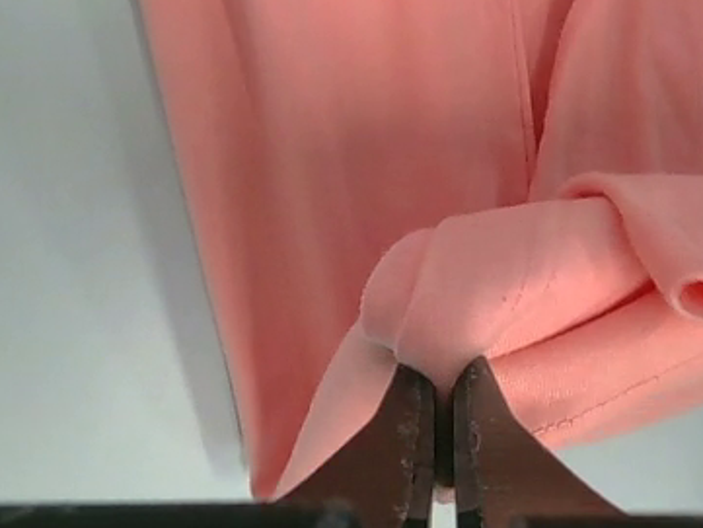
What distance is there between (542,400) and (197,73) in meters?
0.14

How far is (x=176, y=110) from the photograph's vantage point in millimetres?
221

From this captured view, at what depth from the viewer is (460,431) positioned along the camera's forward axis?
0.327 ft

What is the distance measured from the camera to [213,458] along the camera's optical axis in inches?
9.89

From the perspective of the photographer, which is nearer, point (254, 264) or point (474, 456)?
point (474, 456)

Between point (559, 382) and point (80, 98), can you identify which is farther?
point (80, 98)

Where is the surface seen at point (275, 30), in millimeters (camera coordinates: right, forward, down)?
(-21, 218, -66)

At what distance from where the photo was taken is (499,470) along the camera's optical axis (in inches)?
3.34

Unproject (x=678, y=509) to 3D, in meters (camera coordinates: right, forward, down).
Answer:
(0.152, 0.329, 0.114)

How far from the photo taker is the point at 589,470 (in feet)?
1.00

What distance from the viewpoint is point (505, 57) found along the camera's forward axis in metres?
0.24

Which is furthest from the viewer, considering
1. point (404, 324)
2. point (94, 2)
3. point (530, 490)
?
point (94, 2)

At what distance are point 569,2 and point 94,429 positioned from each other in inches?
8.10

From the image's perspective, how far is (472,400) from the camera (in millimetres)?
111

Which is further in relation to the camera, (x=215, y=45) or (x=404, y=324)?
(x=215, y=45)

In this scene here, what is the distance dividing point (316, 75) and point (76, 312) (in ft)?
0.32

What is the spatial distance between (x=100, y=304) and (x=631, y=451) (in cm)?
22.1

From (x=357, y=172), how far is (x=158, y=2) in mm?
72

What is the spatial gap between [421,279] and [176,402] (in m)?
0.13

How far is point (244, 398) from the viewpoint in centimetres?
24.2

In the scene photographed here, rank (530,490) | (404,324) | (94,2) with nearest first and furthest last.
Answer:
(530,490) < (404,324) < (94,2)

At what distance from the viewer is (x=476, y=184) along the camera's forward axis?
0.819ft

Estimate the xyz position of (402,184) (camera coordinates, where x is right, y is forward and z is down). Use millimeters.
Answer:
(17, 242, -26)
